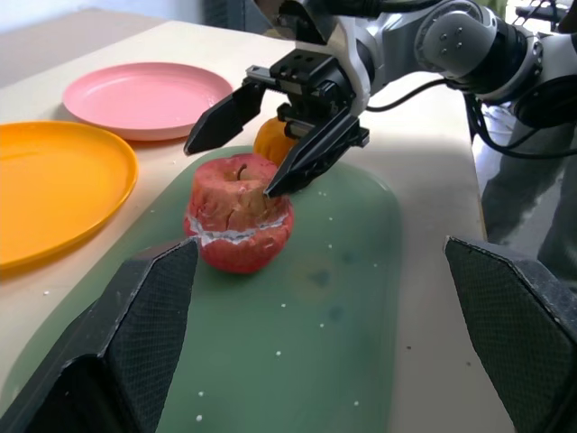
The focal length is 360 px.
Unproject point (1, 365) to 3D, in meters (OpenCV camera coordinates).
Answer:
(-0.160, 0.082, 0.194)

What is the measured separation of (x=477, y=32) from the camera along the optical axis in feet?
0.865

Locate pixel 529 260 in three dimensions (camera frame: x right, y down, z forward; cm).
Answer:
(5.1, 0.9, 7.4)

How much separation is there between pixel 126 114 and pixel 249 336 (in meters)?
0.322

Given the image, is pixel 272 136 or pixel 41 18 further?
pixel 41 18

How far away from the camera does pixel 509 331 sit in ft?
0.240

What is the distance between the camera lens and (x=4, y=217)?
0.895ft

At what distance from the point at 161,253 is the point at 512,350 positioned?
0.254ft

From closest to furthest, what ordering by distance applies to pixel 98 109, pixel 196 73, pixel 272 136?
pixel 272 136 → pixel 98 109 → pixel 196 73

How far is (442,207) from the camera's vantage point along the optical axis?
32.9 centimetres

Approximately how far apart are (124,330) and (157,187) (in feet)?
0.923

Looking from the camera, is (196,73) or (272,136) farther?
(196,73)

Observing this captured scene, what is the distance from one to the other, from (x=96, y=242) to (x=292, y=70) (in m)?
0.192

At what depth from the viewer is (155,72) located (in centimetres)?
48.5

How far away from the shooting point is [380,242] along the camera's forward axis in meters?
0.287

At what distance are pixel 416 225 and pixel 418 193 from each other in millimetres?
49

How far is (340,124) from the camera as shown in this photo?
223 mm

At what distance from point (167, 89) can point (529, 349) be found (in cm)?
49.2

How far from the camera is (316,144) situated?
0.215m

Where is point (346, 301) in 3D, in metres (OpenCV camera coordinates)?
(0.039, 0.056, 0.241)

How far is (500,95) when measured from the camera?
0.997 feet

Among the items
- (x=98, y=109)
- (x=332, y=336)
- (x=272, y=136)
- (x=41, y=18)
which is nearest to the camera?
(x=332, y=336)

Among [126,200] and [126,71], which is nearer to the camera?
[126,200]
